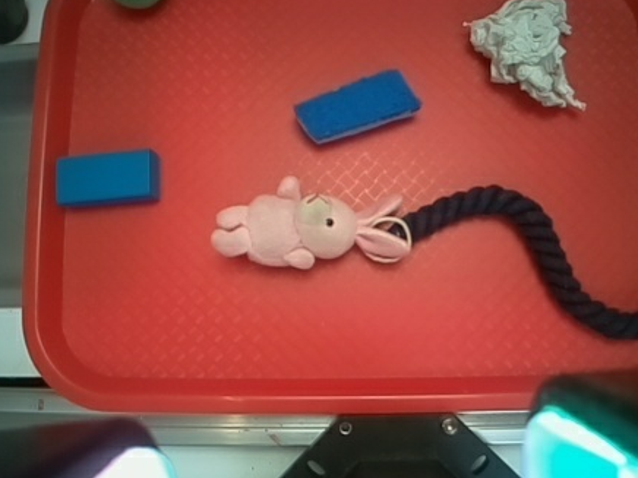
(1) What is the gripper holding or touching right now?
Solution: Nothing
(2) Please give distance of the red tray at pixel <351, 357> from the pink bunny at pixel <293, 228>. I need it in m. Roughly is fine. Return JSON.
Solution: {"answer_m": 0.08}
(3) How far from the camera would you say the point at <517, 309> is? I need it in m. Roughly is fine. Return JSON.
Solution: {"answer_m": 0.28}
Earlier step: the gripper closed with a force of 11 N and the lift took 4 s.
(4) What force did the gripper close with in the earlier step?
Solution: 11 N
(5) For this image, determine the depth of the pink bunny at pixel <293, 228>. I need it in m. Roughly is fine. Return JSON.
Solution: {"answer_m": 0.26}
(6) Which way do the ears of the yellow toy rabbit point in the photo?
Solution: The rabbit is pink; its ears point right
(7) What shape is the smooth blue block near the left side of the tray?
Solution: It is a rectangular block.
